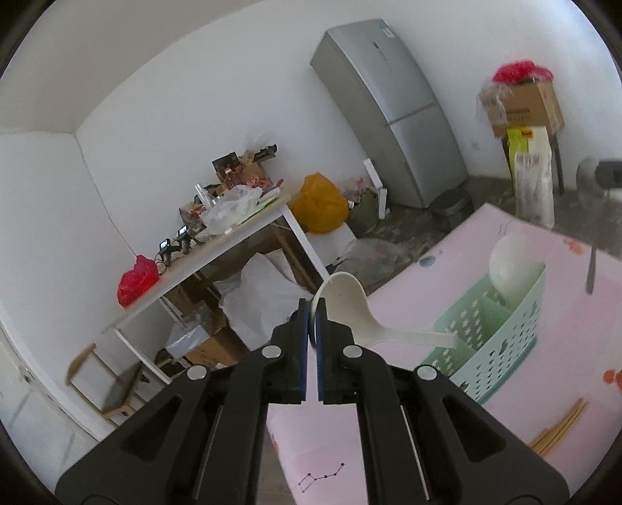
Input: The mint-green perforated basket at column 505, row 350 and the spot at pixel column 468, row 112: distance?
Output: around 1.99 m
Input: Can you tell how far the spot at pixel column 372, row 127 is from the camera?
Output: around 1.71 m
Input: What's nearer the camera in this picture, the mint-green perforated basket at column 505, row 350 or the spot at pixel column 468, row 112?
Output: the mint-green perforated basket at column 505, row 350
